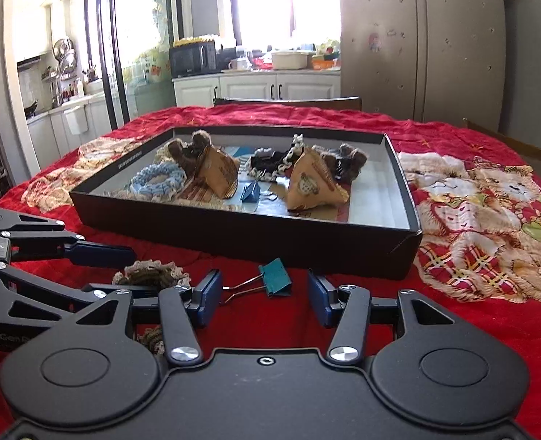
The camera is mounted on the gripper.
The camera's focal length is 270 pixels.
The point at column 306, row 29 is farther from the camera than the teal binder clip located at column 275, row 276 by 62.9 inches.
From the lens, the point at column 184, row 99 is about 78.3 inches away.
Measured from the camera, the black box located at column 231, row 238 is 7.5 inches away.
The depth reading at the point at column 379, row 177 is 11.4 inches.
